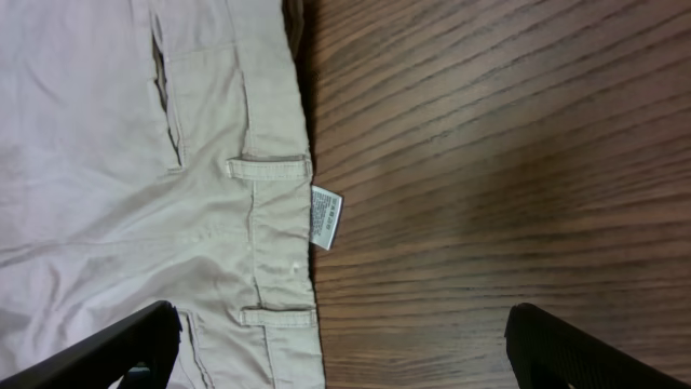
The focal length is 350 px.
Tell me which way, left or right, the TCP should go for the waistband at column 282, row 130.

left

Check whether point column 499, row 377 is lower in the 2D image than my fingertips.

yes

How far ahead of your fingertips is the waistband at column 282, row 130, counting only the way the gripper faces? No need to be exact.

around 14 cm

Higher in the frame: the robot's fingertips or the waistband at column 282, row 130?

the waistband at column 282, row 130

